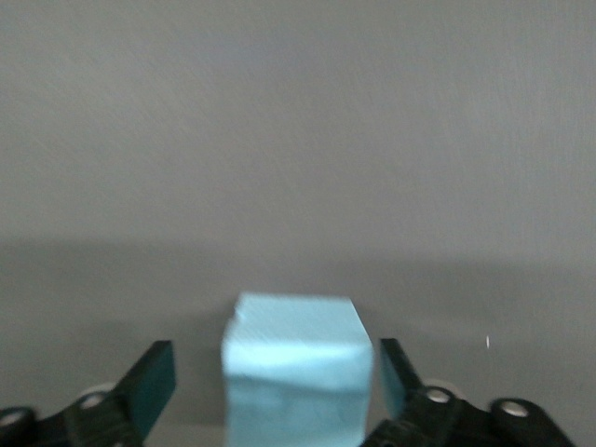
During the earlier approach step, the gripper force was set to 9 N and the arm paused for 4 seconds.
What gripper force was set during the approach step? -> 9 N
Given the blue block at (296, 368) and point (102, 181), return the one closer to the camera. -> blue block at (296, 368)
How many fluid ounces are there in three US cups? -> Three US cups contain 24 US fluid ounces.
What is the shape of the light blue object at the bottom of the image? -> It has a box-like shape with flat faces.
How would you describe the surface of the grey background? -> It is mostly plain, with a faint, fine-grained texture.
Estimate the distance that separates point (89, 267) and the blue block at (296, 368). Give it in millimeters. -> 120
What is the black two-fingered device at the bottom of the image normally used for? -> Grasping and holding objects
